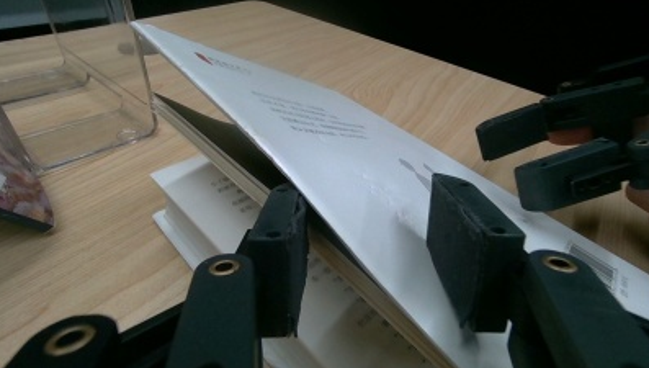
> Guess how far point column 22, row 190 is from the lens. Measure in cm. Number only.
18.1
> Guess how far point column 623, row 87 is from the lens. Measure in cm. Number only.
18.3
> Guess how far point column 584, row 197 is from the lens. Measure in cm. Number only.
15.4
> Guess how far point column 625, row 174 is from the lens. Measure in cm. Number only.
14.7
